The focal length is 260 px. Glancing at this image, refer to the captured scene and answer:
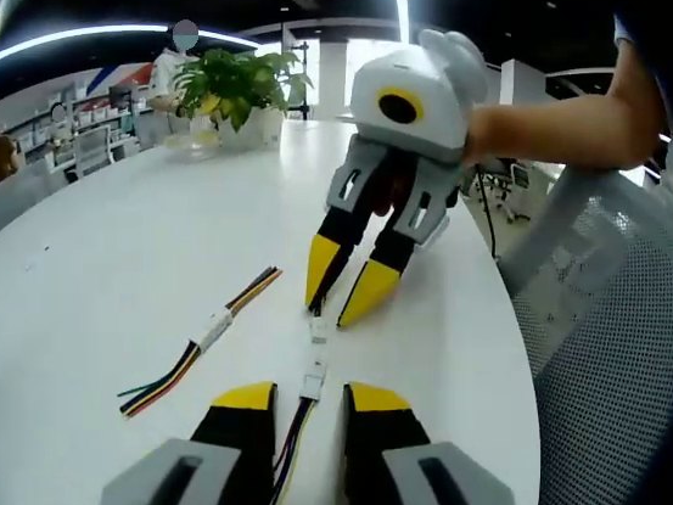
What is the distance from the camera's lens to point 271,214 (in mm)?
304

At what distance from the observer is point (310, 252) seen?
17.1 centimetres

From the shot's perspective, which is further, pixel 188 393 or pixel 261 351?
pixel 261 351

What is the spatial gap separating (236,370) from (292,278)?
0.09 metres

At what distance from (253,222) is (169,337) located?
6.79 inches

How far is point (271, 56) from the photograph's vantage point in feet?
1.71

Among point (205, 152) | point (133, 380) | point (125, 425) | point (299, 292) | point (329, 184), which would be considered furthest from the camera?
point (205, 152)

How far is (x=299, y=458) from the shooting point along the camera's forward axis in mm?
93

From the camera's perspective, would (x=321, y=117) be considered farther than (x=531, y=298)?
Yes

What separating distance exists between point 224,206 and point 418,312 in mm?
274

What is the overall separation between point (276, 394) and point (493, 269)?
9.78 inches

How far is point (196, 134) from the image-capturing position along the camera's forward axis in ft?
1.88

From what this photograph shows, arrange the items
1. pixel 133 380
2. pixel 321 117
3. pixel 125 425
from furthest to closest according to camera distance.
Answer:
pixel 321 117 > pixel 133 380 > pixel 125 425

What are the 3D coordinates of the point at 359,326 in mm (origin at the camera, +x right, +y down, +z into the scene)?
(16, 50, 169)

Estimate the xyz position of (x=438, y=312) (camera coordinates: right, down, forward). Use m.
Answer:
(0.081, 0.045, 0.187)

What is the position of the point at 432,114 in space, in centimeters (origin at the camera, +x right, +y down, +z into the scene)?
(5.4, -7.6, 12.1)

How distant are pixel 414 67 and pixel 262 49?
21.375ft

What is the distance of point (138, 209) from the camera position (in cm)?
31.0

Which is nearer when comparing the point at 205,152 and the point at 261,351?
the point at 261,351

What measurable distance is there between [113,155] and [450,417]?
3.43 m

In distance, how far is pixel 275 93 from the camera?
1.909 ft

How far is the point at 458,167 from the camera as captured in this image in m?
0.16

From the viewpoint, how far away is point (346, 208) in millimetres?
170
